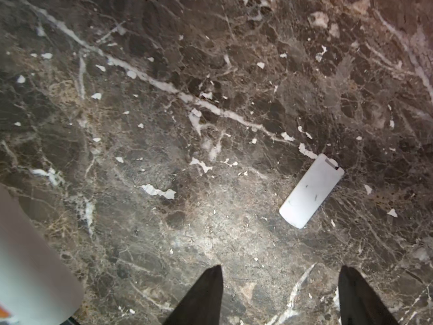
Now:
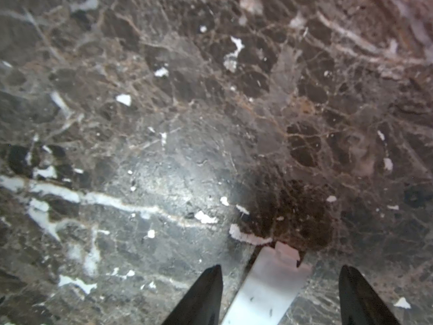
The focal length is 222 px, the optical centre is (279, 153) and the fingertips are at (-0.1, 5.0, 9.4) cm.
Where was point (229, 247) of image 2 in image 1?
[297, 157]
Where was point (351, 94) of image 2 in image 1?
[376, 83]
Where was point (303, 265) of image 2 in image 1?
[339, 170]
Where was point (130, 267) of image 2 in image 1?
[236, 159]
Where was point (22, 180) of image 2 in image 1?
[192, 97]
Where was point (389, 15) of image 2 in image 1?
[399, 49]
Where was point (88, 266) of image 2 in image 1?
[211, 155]
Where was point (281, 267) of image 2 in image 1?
[327, 167]
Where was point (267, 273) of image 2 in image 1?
[318, 170]
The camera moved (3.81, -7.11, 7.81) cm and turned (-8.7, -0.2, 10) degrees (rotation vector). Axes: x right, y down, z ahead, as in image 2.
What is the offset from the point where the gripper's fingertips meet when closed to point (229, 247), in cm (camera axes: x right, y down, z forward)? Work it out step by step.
Match in image 1: (297, 157)
Lens distortion: small
Without the rotation = (297, 157) rotated by (8.7, 0.2, -10) degrees = (295, 120)
Parallax in y = 120 - 247 = -127 px
Pixels from centre = 120 - 153 = -33 px
Depth = (focal length * move down - pixels from centre * move ahead) / parallax = (222 * (-7.11) - (-33) * 7.81) / (-127) = (-1578.42 - (-257.73)) / (-127) = -1320.69 / (-127) = 10.4 cm
Right of the camera ≈ -2.3 cm
Down from the camera ≈ 4.1 cm
Offset = (right, down, depth) - fingertips = (-2.3, 4.1, 10.4) - (-0.1, 5.0, 9.4) = (-2.2, -0.9, 1.0) cm
Between the fingers? maybe
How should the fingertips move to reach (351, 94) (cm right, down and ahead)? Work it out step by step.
Match in image 1: (376, 83)
Lens distortion: small
Without the rotation = (376, 83) rotated by (8.7, 0.2, -10) degrees = (366, 26)
Parallax in y = 26 - 94 = -68 px
Pixels from centre = 26 - 153 = -127 px
Depth = (focal length * move down - pixels from centre * move ahead) / parallax = (222 * (-7.11) - (-127) * 7.81) / (-68) = (-1578.42 - (-991.87)) / (-68) = -586.55 / (-68) = 8.6 cm
Right of the camera = (x - centre x) * depth / focal length = (351 - 279) * 8.6 / 222 = 2.8 cm
Down from the camera = (y - centre y) * depth / focal length = (94 - 153) * 8.6 / 222 = -2.3 cm
Offset = (right, down, depth) - fingertips = (2.8, -2.3, 8.6) - (-0.1, 5.0, 9.4) = (2.9, -7.3, -0.8) cm
Between the fingers? no
